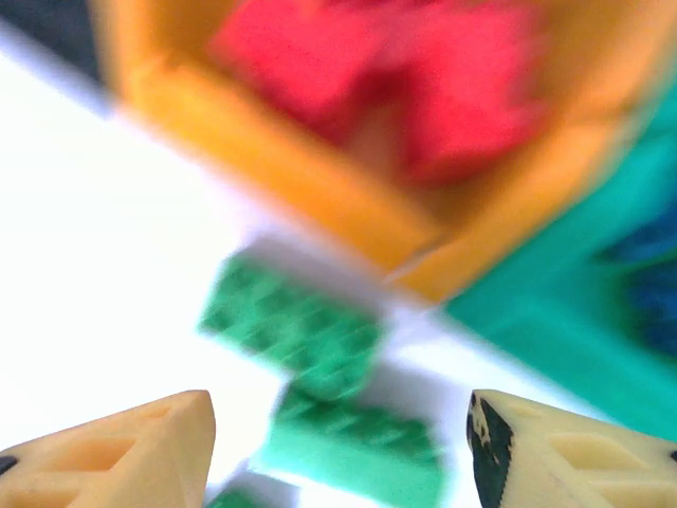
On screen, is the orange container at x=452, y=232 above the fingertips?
yes

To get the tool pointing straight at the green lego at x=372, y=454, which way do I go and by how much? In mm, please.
11 millimetres to the right; 46 millimetres down

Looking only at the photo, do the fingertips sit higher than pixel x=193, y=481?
yes

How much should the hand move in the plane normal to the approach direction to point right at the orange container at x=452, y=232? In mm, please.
31 millimetres to the right; 27 millimetres up

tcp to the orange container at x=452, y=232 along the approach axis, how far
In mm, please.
38 millimetres

